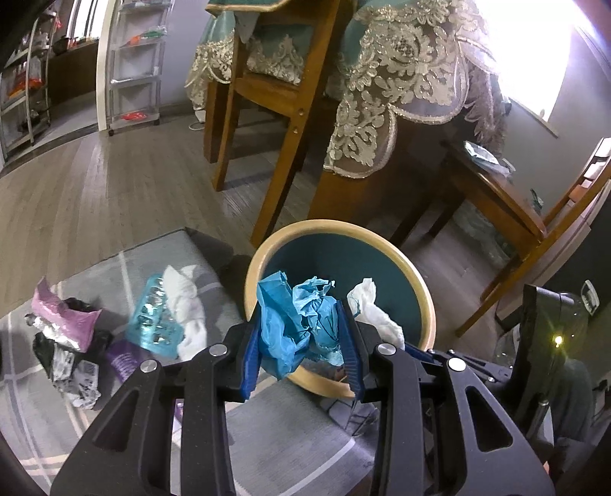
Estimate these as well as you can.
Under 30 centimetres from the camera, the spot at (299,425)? yes
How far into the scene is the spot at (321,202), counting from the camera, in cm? around 46.3 centimetres
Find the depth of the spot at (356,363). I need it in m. around 0.076 metres
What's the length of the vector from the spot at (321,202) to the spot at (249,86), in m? around 0.353 metres
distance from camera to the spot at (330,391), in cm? around 19.2 centimetres
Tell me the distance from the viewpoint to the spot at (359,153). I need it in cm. around 34.8 centimetres
